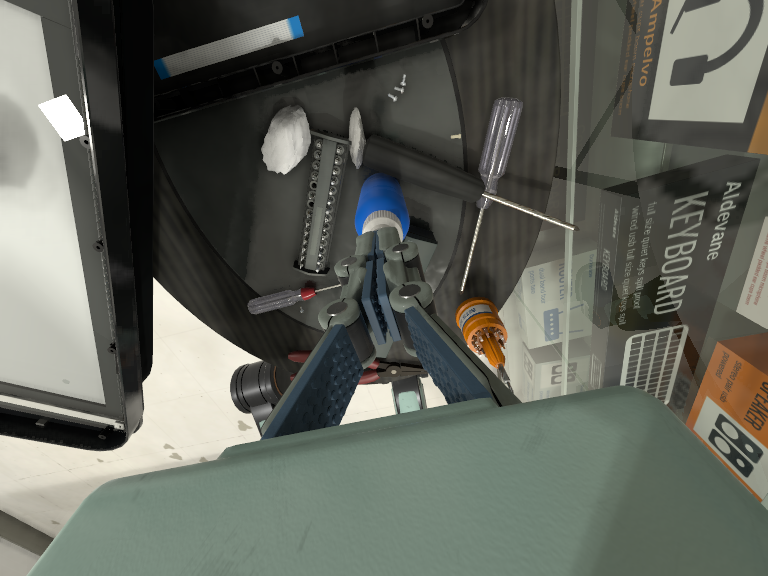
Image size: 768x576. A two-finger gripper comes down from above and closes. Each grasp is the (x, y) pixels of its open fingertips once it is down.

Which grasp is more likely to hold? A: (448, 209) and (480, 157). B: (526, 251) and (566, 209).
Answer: A

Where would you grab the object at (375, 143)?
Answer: [[435, 201], [460, 154]]

